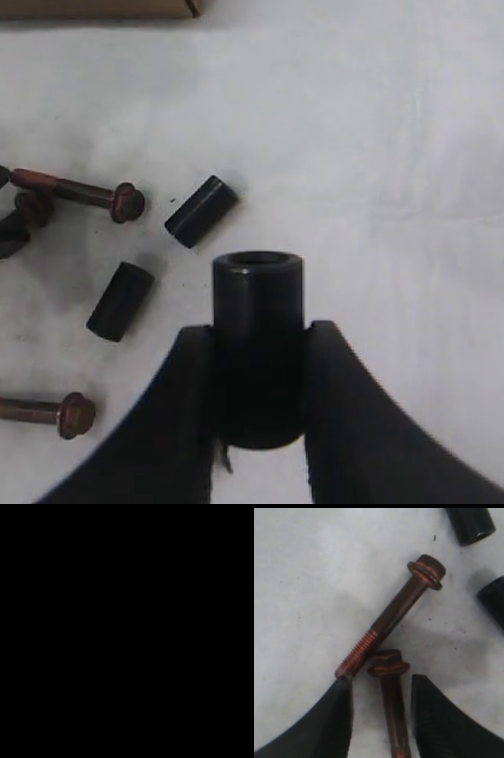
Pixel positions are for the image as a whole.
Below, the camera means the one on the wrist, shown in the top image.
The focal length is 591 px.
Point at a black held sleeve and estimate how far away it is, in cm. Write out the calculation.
Location: (258, 336)
Edge pixels: (258, 252), (258, 448)
Apparent span = 448 − 252 = 196 px
Actual span ≈ 3.6 cm
Distance from the camera = focal length × actual span ÷ apparent span = 591 × 3.6 ÷ 196 = 10.9 cm
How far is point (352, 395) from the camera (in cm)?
8.6
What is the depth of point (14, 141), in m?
0.304
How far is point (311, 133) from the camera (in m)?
0.272
